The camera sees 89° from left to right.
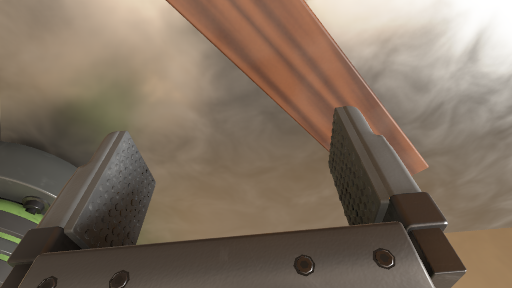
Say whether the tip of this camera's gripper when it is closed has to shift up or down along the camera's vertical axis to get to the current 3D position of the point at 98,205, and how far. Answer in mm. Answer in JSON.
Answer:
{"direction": "down", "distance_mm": 20}

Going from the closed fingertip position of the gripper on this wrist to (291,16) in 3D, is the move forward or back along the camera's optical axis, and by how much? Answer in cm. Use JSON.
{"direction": "forward", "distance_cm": 3.2}

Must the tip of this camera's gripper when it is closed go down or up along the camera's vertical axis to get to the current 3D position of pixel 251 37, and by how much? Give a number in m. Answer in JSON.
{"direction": "up", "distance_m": 0.072}

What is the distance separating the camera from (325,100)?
0.667 feet

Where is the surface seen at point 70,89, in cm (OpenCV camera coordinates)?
(-17.5, -5.1, 24.5)

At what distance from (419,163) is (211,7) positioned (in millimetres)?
233

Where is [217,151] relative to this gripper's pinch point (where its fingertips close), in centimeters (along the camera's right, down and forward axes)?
(-3.5, 0.6, 17.1)

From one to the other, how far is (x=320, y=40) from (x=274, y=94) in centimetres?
4.9

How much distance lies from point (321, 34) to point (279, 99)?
5.4 centimetres

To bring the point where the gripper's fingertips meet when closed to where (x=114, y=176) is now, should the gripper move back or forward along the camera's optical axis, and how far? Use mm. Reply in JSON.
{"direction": "back", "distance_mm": 25}

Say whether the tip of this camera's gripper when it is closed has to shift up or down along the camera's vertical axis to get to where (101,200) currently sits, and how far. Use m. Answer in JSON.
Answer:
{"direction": "down", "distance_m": 0.018}

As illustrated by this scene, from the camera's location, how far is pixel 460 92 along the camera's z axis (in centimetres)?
26.0

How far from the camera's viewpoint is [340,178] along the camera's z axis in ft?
0.38

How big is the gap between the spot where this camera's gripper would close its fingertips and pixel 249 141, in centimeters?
16.3

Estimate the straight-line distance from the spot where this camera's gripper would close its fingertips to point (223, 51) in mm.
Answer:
80

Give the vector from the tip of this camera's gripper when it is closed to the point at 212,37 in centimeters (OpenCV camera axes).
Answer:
(-1.8, -7.2, 3.8)

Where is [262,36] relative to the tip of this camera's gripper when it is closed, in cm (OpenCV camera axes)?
(1.4, -7.3, 3.9)

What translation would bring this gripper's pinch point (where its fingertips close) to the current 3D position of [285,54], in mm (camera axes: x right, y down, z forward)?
(30, -64, 47)

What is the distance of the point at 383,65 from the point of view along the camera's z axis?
23.9cm

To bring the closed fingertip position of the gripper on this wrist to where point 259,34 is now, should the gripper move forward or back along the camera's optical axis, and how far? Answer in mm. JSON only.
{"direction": "forward", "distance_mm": 38}
